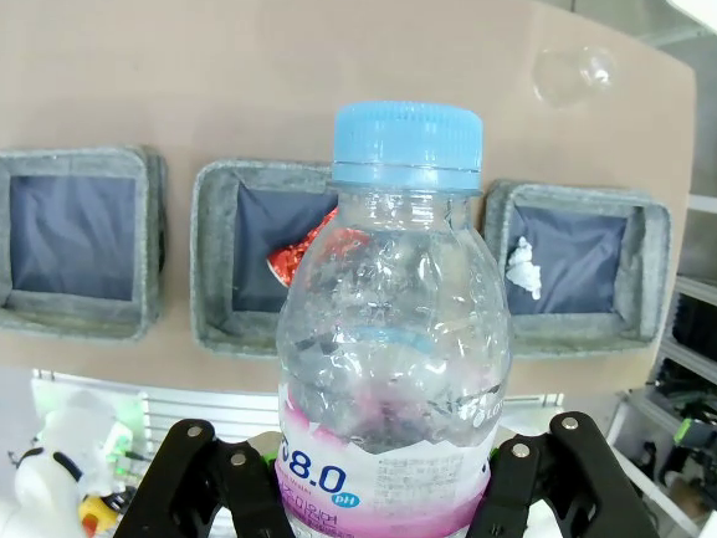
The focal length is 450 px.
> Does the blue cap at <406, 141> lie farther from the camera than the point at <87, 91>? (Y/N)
N
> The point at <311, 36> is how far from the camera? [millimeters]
511
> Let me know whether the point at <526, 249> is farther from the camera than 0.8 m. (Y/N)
N
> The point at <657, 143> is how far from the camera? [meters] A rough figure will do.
0.61
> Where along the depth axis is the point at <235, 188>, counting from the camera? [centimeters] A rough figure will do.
53
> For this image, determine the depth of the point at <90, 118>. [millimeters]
489
